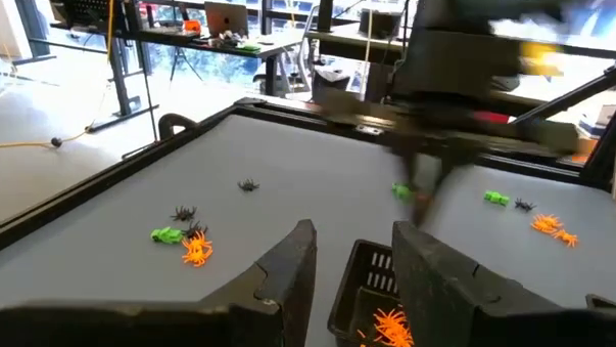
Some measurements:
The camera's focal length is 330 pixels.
1. So how far away from us is the point at (485, 209) in this picture? Reply in plain English.
The camera's distance to the point at (485, 209) comes out to 50.2 centimetres.
2. Checking: how far is the point at (149, 165) from my camera right now? Reply in plain English.
The point at (149, 165) sits 53.3 centimetres from the camera.
3. Tell which is farther away: the point at (443, 177) or the point at (214, 275). Reply in plain English.
Between the point at (214, 275) and the point at (443, 177), the one that lies farther from the camera is the point at (214, 275).
